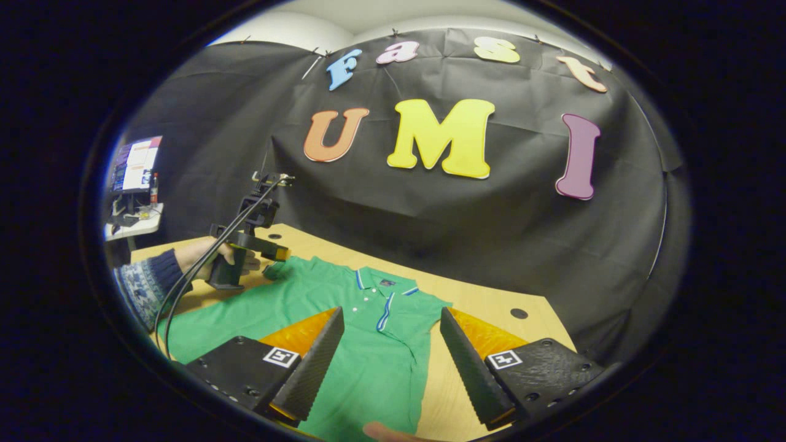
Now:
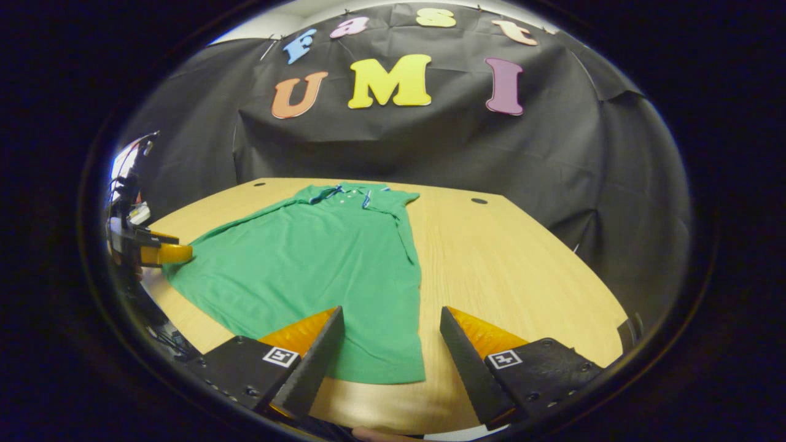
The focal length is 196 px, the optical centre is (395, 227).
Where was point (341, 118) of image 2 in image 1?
[377, 176]
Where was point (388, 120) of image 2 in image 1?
[432, 191]
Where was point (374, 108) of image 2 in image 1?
[417, 172]
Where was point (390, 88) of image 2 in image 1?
[440, 147]
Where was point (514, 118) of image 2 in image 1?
[581, 203]
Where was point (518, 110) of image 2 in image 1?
[588, 194]
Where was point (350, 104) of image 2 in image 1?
[389, 160]
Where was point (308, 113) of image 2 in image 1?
[341, 162]
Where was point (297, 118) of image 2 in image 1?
[329, 165]
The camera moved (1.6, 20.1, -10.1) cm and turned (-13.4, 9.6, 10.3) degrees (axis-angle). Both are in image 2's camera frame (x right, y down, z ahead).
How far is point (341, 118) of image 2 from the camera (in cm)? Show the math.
Same point in image 1: (377, 176)
Lens distortion: too large to triangulate
Depth by eye: about 69.3 cm
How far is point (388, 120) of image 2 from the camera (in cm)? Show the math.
Same point in image 1: (432, 191)
Lens distortion: too large to triangulate
Depth by eye: about 66.6 cm
